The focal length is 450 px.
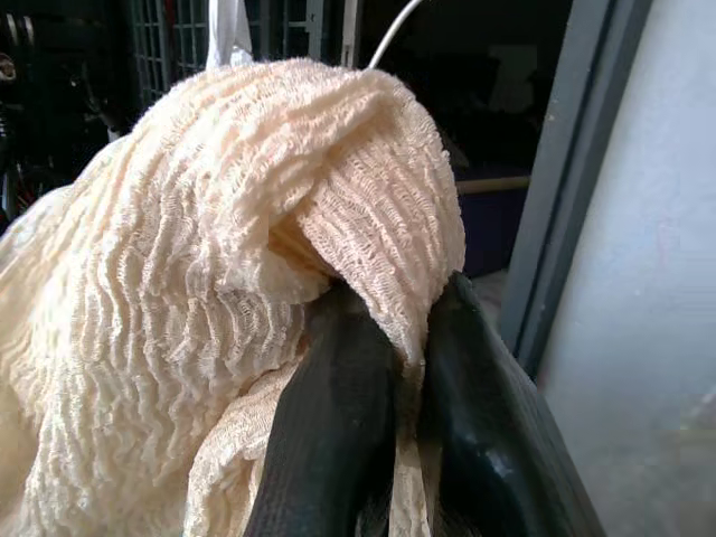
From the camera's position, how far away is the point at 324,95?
0.070 metres

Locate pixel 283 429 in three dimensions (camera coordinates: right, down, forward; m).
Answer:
(-0.010, 0.022, 0.061)

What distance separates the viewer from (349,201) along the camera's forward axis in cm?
6.9

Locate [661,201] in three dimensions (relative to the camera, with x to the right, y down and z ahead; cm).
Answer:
(40.8, -8.3, 60.6)

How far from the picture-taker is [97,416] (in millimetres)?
94

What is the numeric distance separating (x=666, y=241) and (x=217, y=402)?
687 mm

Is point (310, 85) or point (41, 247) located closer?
point (310, 85)

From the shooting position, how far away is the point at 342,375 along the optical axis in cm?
6.1

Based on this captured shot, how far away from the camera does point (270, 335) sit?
90 millimetres

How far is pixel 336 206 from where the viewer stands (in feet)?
0.226

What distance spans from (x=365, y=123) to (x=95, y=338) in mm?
64

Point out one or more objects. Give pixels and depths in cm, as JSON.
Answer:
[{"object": "cream knitted garment", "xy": [203, 291], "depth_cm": 8.4}]

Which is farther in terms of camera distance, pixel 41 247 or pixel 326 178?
pixel 41 247

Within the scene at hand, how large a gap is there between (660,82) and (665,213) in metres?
0.168

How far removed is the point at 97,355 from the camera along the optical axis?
0.289ft

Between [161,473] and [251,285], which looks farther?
[161,473]

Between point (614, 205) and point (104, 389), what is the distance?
70.9 centimetres

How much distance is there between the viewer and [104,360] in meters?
0.089
